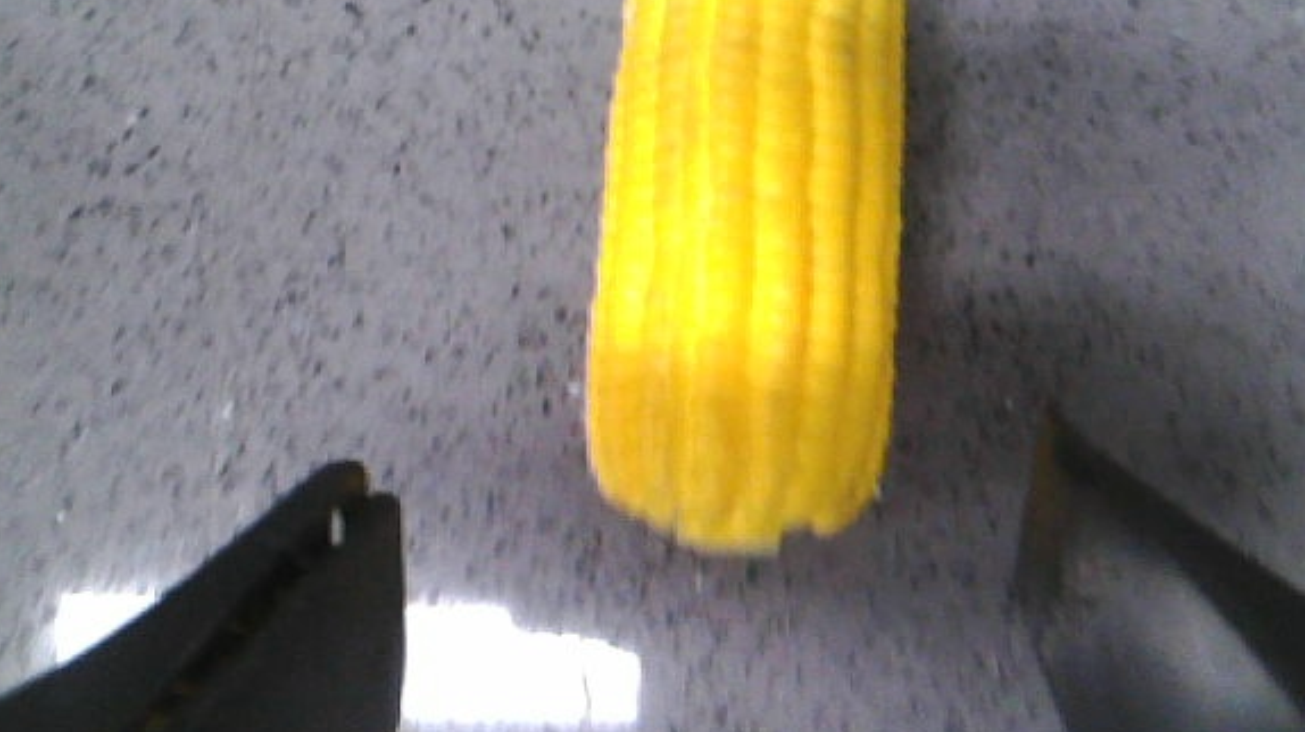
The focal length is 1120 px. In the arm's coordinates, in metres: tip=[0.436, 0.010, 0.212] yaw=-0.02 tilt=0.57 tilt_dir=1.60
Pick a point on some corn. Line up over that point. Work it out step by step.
Corn: pixel (740, 392)
Where the gripper would land: (723, 513)
Offset right in the image ≈ 0.004 m
Offset up in the image ≈ 0.018 m
Image right, in the arm's axes = (cos(yaw), sin(yaw)) = (cos(-0.02), sin(-0.02)) = (1.000, -0.020)
Image up, in the arm's axes = (-sin(yaw), cos(yaw)) = (0.020, 1.000)
Move = offset right × image right + offset up × image up = 0.004 × (1.000, -0.020) + 0.018 × (0.020, 1.000) = (0.004, 0.018) m
New position = tip + move = (0.436, 0.010) + (0.004, 0.018) = (0.440, 0.028) m
Length of the move = √(0.004² + 0.018²) = 0.018 m
Lined up already (within 0.02 m)? 0.018 < 0.02, so yes
